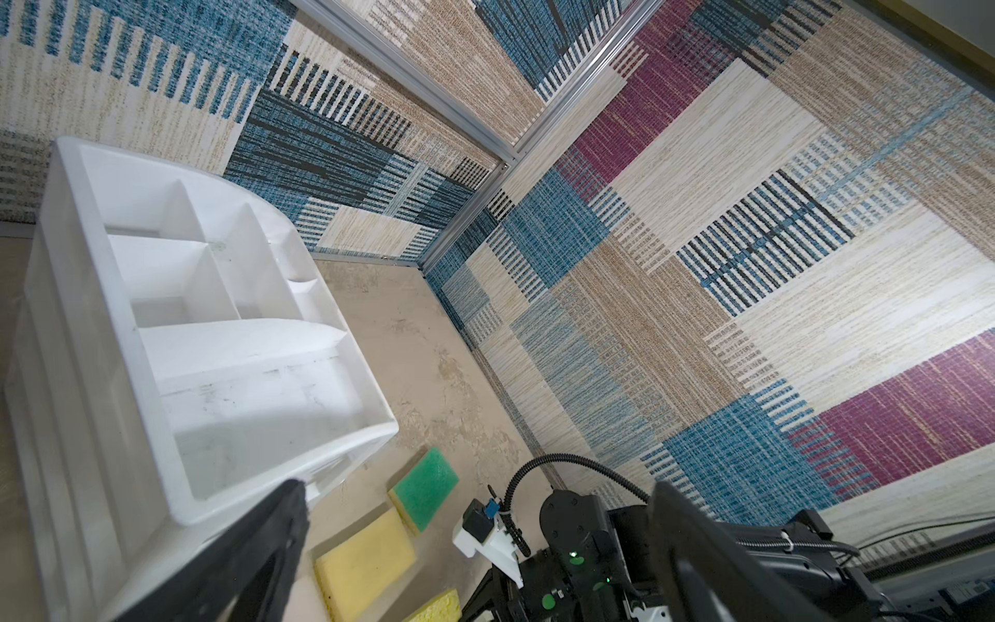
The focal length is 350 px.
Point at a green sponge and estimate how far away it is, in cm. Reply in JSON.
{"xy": [425, 484], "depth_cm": 54.4}
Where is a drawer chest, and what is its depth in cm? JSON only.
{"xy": [161, 335], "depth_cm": 17.9}
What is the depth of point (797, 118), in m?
0.620
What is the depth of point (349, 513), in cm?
45.1
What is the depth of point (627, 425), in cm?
79.5
